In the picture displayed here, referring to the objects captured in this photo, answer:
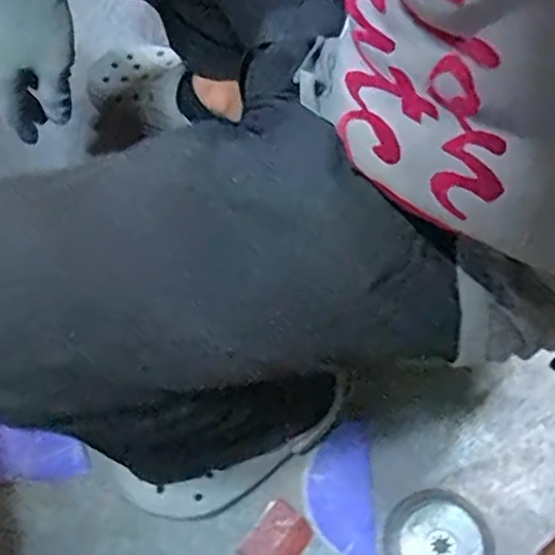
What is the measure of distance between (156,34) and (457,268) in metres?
0.578

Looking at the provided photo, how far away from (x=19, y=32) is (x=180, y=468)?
0.431 m

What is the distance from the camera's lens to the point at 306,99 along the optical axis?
45.5cm

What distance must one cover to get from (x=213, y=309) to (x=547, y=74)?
0.218 metres

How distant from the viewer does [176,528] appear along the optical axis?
70.8cm

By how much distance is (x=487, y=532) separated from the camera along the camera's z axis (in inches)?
27.78

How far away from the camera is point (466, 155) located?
0.331m

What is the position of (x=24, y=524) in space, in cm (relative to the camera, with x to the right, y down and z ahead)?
(-27.0, 26.3, 69.6)

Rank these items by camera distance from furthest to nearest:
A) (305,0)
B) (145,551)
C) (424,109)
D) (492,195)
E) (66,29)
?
(145,551) > (66,29) > (305,0) > (424,109) > (492,195)

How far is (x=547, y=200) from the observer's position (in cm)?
28.0

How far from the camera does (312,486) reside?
719mm

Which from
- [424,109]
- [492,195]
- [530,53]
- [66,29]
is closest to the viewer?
[530,53]

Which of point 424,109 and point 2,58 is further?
point 2,58

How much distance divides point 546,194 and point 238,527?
0.549m

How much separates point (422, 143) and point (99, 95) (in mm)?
544

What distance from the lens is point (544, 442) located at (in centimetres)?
74.6

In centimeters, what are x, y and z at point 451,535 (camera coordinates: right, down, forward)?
(17.7, 26.5, 69.3)

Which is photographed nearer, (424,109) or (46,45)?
(424,109)

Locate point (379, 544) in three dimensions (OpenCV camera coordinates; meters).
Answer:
(0.105, 0.278, 0.700)

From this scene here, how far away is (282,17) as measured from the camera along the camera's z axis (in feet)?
1.580

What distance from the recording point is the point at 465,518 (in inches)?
27.54

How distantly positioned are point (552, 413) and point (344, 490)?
9.83 inches

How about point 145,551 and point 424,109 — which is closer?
point 424,109
